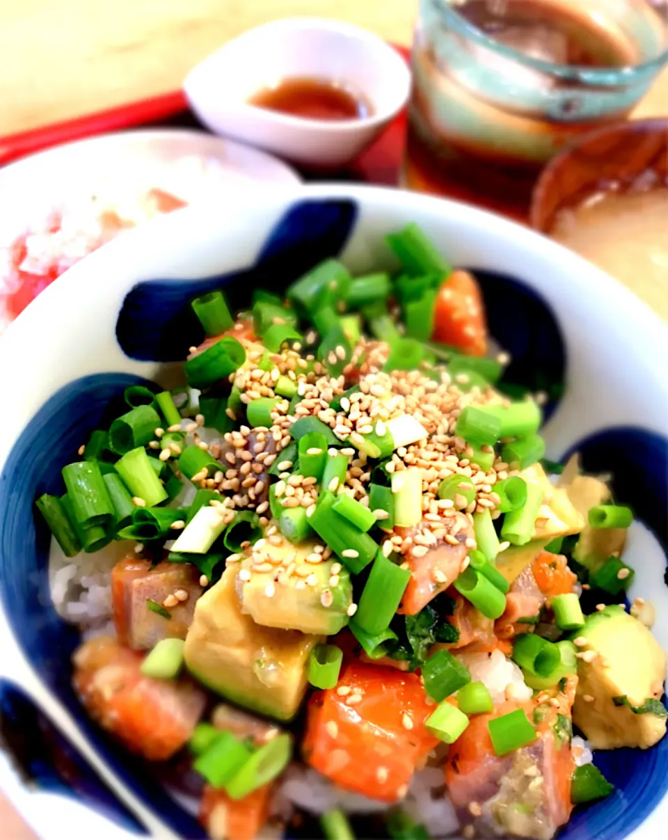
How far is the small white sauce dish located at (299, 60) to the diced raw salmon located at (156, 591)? Around 9.6in
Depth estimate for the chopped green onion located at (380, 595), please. Around 9.4in
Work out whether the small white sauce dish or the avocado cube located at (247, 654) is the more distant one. The small white sauce dish
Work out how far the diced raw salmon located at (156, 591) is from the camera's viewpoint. Around 9.7in
